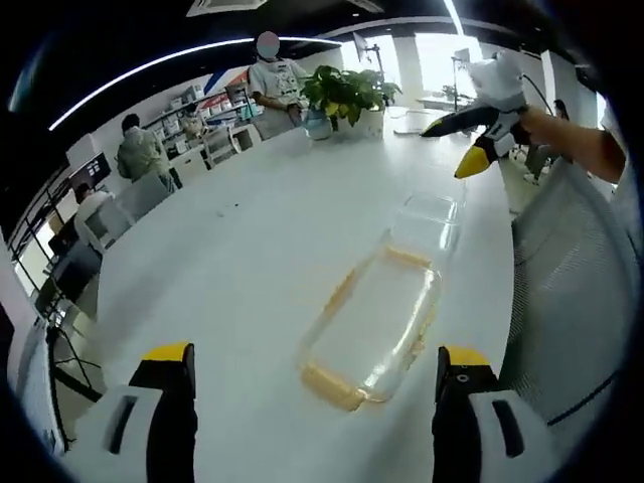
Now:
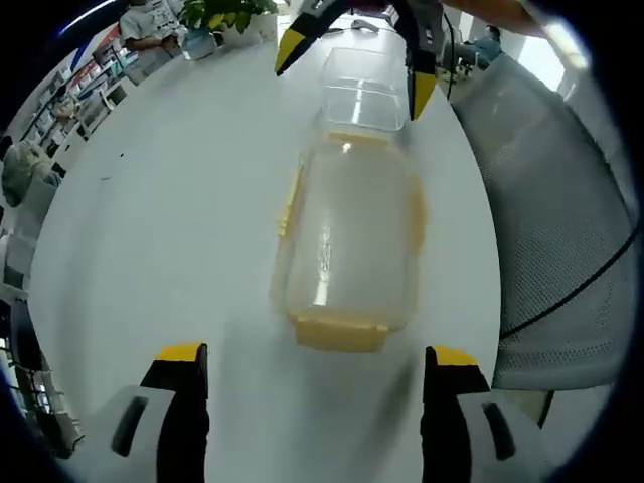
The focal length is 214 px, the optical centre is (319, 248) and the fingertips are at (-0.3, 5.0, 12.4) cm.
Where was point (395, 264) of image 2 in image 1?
[393, 356]
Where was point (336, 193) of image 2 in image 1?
[372, 297]
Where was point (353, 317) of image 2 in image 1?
[341, 378]
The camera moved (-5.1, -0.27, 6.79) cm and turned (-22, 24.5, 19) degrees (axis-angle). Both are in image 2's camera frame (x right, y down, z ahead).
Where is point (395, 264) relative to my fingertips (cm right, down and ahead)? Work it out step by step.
In image 1: (393, 356)
Lens distortion: too large to triangulate
Depth by eye ≈ 16.1 cm
Right of the camera ≈ 6.1 cm
Down from the camera ≈ 1.2 cm
Offset = (right, down, depth) − fingertips = (6.1, 1.2, 16.1) − (-0.3, 5.0, 12.4) = (6.4, -3.8, 3.7) cm
Would the fingertips close on that exact spot? no
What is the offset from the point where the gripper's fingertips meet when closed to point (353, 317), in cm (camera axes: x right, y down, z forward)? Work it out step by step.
In image 1: (341, 378)
Lens distortion: too large to triangulate
Depth by eye ≈ 14.7 cm
Right of the camera ≈ 2.5 cm
Down from the camera ≈ 4.9 cm
Offset = (right, down, depth) − fingertips = (2.5, 4.9, 14.7) − (-0.3, 5.0, 12.4) = (2.8, -0.1, 2.3) cm
Would the fingertips close on that exact spot? no
